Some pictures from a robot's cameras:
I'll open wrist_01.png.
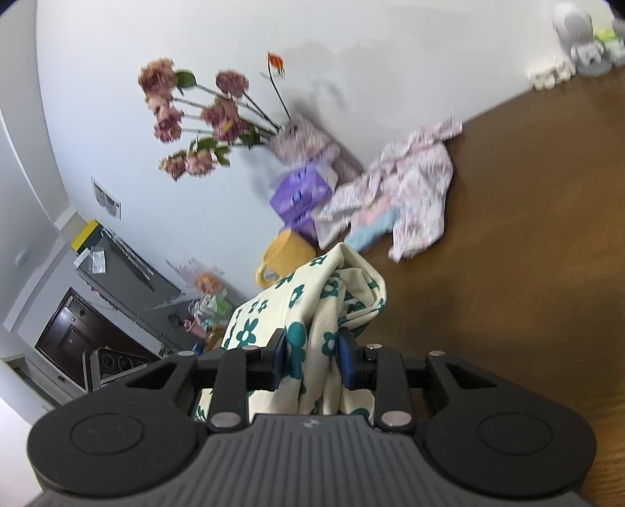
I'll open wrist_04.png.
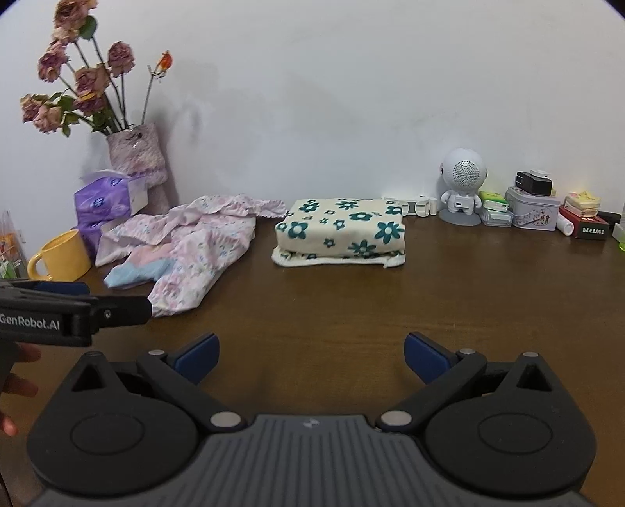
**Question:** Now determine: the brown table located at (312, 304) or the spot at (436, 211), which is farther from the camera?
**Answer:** the spot at (436, 211)

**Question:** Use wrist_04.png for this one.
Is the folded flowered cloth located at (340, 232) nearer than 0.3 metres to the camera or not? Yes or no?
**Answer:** no

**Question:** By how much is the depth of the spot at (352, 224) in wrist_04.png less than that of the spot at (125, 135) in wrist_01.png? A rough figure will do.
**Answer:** 0.72 metres

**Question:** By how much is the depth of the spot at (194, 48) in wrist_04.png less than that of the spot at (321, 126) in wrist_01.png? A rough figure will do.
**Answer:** 0.23 metres

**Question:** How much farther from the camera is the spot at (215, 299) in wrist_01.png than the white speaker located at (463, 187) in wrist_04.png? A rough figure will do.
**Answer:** 1.39 metres

